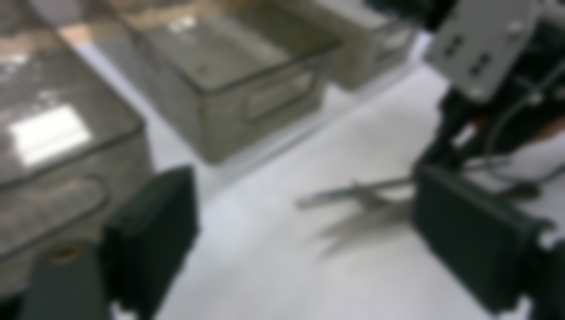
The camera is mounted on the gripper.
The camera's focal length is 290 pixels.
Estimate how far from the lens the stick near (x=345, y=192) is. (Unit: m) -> 0.244
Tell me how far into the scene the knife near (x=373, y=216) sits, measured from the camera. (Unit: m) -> 0.215
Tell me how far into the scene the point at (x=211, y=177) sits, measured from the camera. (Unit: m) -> 0.240
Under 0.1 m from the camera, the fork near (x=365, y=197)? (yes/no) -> no
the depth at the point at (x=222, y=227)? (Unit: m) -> 0.211
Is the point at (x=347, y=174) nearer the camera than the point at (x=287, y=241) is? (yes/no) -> no
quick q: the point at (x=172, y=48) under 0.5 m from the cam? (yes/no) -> yes
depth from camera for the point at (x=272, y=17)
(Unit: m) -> 0.319
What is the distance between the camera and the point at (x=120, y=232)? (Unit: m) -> 0.062
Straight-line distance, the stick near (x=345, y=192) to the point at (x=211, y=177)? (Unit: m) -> 0.113
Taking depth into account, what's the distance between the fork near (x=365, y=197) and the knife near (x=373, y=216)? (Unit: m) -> 0.023
